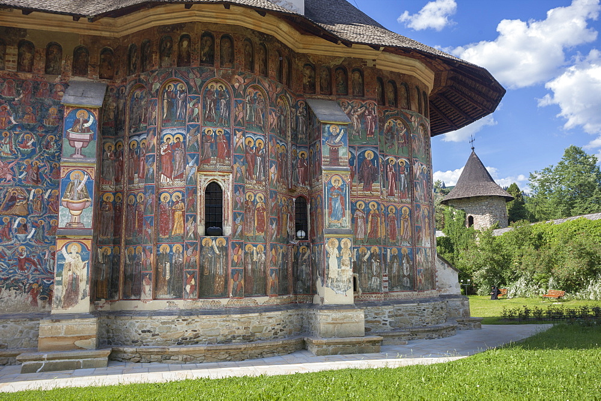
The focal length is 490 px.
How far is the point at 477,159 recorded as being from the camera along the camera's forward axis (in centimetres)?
4388

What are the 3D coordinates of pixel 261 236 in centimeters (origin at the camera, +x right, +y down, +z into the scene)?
(-90, 83, 1127)

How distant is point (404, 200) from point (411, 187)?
1.58 feet

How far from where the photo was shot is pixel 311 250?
1219cm

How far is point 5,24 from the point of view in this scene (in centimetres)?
1115

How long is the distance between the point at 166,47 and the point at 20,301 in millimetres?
6544

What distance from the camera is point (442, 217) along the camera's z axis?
168ft

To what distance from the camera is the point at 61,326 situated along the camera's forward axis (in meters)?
9.73

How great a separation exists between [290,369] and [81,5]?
9.39 meters

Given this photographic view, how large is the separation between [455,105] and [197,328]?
11.9 m

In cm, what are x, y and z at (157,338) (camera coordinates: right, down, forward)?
(-299, 290, 1020)

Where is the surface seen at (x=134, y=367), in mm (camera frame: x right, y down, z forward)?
(-3249, 3273, 9555)

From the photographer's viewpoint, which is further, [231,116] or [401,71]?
[401,71]

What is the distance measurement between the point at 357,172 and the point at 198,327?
5823 millimetres

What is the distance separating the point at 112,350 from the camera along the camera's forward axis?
397 inches

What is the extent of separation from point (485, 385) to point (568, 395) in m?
1.02

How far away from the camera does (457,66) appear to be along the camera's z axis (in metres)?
14.1

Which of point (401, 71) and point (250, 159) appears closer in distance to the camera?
point (250, 159)

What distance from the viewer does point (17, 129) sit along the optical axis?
1116 cm

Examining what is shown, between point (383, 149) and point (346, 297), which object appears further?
point (383, 149)

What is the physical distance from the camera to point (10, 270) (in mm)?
10648
